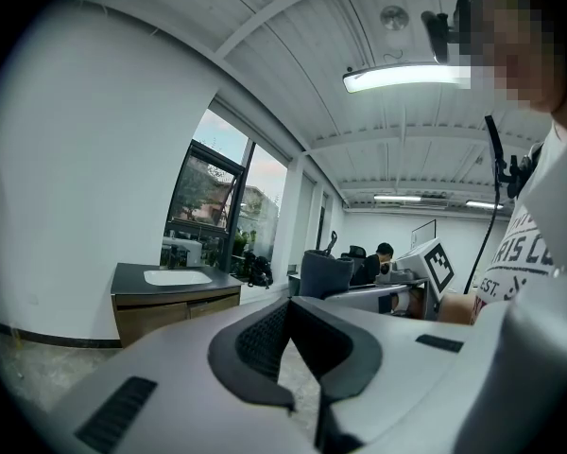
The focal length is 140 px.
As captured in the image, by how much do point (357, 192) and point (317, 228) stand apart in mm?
1878

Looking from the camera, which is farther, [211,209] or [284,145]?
[284,145]

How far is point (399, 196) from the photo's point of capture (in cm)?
295.2

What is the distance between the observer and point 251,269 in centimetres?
210.3

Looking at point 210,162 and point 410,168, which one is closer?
point 210,162

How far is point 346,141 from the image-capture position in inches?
78.51

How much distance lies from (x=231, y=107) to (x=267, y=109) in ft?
1.615

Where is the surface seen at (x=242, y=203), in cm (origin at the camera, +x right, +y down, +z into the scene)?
(-59.0, -33.3, 199.7)

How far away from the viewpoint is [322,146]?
7.351 ft

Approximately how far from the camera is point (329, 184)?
142.36 inches

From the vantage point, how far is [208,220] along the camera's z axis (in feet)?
5.231

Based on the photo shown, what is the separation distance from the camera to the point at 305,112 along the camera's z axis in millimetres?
1755

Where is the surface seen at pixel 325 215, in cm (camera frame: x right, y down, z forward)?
(119.2, -33.8, 393.7)

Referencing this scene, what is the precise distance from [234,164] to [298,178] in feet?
3.847

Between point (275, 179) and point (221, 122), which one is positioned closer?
point (221, 122)

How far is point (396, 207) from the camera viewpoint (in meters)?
3.550

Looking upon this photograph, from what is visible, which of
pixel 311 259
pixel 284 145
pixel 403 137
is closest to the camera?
pixel 311 259

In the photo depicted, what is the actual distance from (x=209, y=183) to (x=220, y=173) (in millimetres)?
212

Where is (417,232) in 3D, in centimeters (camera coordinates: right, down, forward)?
(273.2, 10.5, 226.0)

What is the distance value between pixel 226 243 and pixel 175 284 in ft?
3.429

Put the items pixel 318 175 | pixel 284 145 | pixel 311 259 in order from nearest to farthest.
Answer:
1. pixel 311 259
2. pixel 284 145
3. pixel 318 175

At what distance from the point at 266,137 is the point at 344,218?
353.1 cm

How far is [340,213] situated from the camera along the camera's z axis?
14.393 feet
